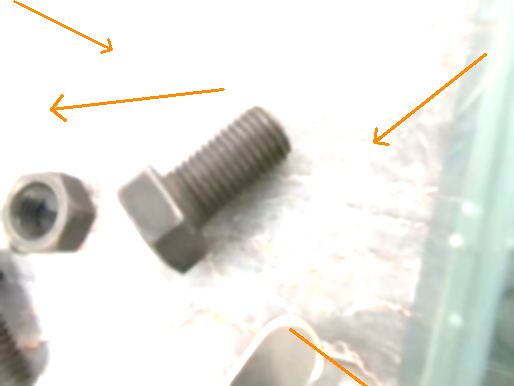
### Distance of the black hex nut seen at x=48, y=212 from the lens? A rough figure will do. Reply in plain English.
11 cm from the camera.

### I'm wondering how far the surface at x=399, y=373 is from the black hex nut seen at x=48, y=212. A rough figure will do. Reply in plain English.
It comes to 10 cm.

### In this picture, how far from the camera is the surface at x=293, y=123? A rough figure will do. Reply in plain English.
It's 11 cm away.

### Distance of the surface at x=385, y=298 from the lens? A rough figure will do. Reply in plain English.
It's roughly 10 cm from the lens.

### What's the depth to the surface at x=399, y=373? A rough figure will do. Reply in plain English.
The surface at x=399, y=373 sits about 10 cm away.

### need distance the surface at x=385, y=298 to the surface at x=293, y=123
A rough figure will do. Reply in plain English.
Approximately 5 cm.

